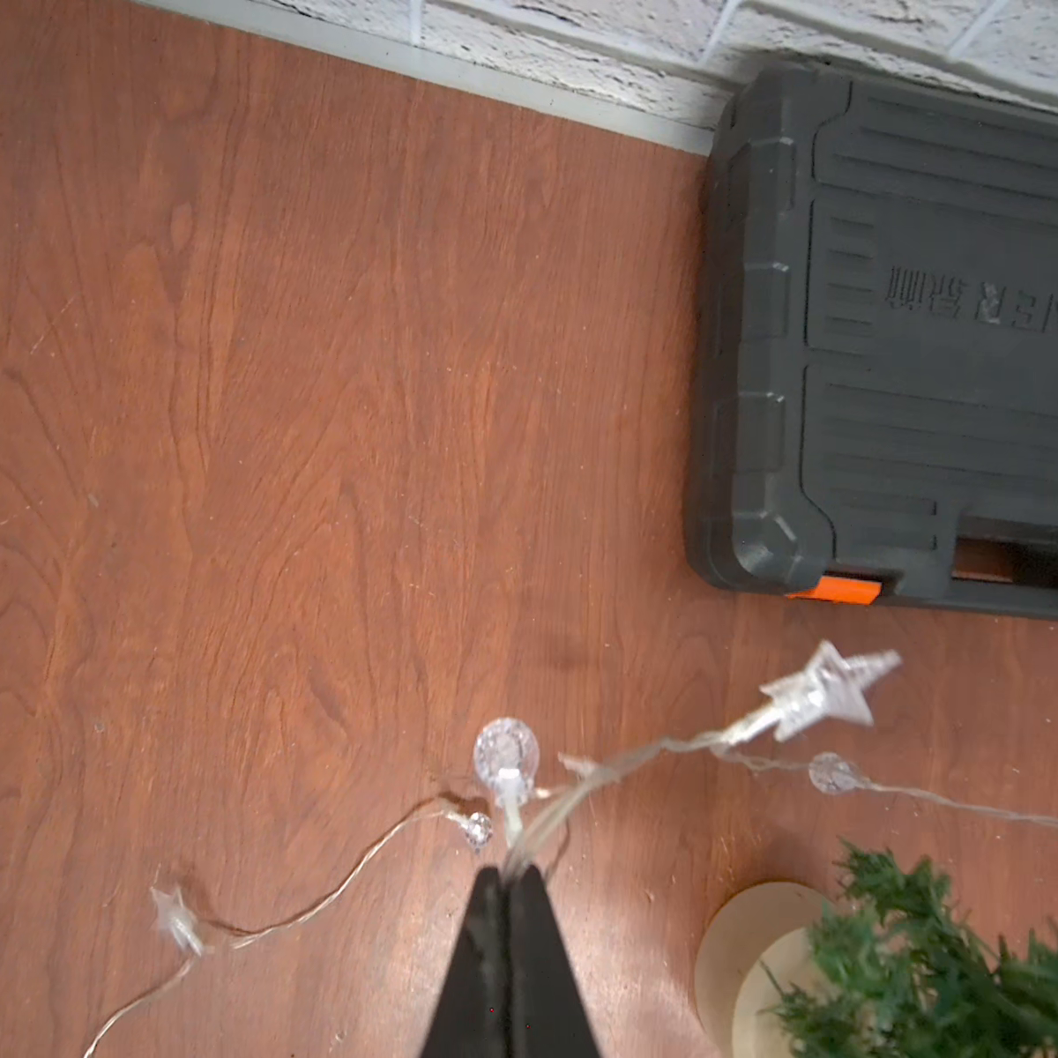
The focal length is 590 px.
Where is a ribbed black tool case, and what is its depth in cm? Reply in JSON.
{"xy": [1004, 350], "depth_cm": 32.8}
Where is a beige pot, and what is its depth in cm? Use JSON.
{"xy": [757, 931], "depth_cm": 32.8}
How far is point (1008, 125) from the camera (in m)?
0.340
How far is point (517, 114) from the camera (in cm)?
38.5
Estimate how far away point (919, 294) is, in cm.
32.4
